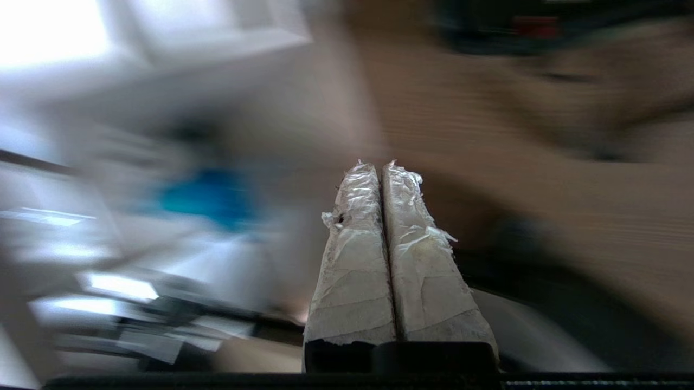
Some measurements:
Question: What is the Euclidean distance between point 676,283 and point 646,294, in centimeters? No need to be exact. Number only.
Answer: 4

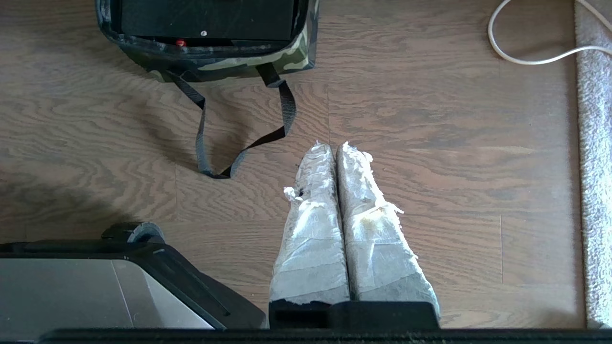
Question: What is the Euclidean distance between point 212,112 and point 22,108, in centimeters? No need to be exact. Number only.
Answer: 39

